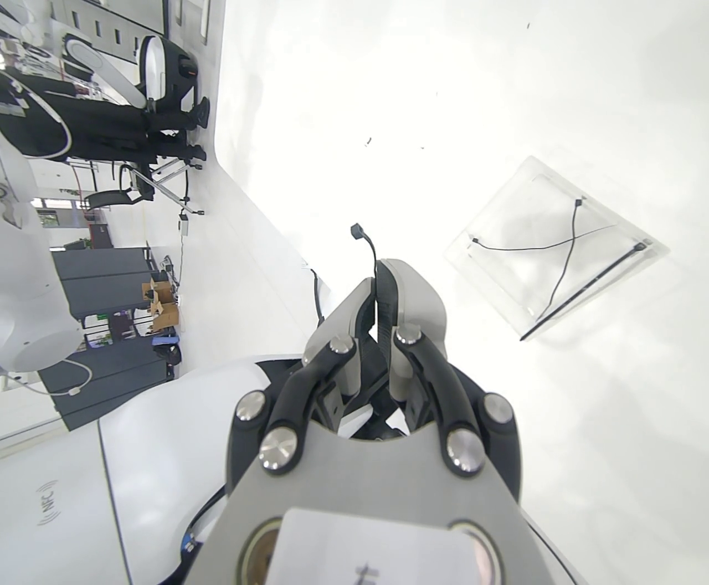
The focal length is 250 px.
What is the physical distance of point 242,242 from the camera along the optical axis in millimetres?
2156

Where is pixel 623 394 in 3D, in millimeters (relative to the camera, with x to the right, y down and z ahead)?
(177, 87, 177)

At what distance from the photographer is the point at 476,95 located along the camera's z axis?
21.2 centimetres

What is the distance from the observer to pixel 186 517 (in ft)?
0.882

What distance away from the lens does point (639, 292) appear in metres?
0.164

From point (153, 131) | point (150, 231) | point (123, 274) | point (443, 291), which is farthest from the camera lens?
point (150, 231)

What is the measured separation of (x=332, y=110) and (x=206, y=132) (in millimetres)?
2783

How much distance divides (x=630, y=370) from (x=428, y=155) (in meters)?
0.237

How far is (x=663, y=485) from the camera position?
168 millimetres

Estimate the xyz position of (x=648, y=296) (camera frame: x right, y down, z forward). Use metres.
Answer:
(0.179, 0.015, 0.162)

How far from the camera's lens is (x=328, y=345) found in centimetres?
8.5

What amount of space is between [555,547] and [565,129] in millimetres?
351

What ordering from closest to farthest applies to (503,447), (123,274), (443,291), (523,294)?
1. (503,447)
2. (523,294)
3. (443,291)
4. (123,274)

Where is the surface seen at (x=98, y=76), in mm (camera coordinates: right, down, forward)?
(-2160, -1540, 1908)

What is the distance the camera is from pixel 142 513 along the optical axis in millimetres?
261

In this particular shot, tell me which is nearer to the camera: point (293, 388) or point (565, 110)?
point (293, 388)

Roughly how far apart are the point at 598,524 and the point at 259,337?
2.402 metres

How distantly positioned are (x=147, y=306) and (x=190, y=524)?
181.50 inches

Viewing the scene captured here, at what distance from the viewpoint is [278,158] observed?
1.379 ft

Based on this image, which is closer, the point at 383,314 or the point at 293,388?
the point at 293,388

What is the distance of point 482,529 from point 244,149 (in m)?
0.604

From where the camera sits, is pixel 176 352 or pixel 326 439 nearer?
pixel 326 439

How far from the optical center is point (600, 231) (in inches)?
6.80
